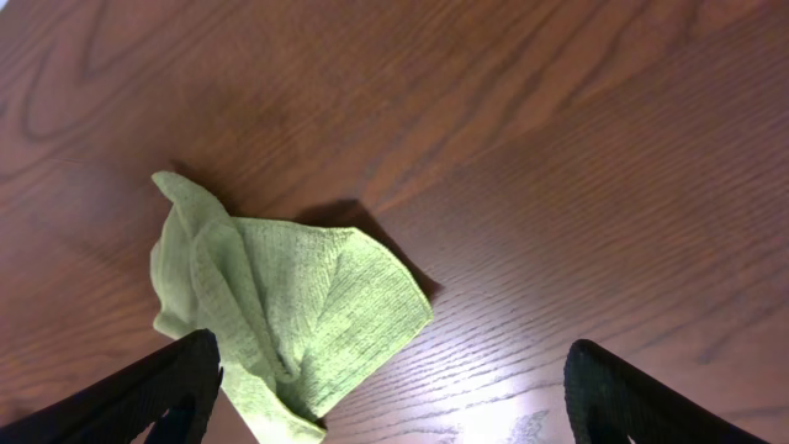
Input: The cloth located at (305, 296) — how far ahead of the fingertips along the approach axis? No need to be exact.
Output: 18 centimetres more.
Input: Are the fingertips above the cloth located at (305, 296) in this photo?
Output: No.
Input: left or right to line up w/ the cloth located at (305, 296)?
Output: Left.
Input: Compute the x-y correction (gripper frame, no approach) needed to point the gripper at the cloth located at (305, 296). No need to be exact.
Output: Go 7 centimetres left and 10 centimetres down.
